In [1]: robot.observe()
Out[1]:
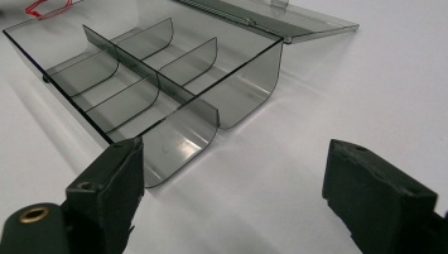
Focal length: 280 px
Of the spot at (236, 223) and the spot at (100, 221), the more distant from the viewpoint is the spot at (236, 223).
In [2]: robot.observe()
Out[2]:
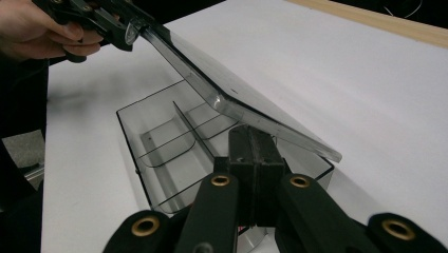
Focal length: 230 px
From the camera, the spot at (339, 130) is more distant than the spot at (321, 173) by 2.7 inches.
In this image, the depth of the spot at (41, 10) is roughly 9.1 inches.
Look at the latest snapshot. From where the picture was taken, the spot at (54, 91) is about 15.9 inches away.
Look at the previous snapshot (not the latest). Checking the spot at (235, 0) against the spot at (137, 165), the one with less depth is the spot at (137, 165).
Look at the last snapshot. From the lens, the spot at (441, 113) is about 9.0 inches away.
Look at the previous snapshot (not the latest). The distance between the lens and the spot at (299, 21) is 11.2 inches.
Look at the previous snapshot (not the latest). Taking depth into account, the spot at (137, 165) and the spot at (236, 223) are 2.9 inches apart.
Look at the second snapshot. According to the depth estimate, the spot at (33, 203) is 13.3 inches from the camera.
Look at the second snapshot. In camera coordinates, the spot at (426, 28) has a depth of 14.9 inches.
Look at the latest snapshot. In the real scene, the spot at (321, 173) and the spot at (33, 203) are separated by 15.7 inches, point to point.
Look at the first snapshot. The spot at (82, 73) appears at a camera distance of 8.6 inches.
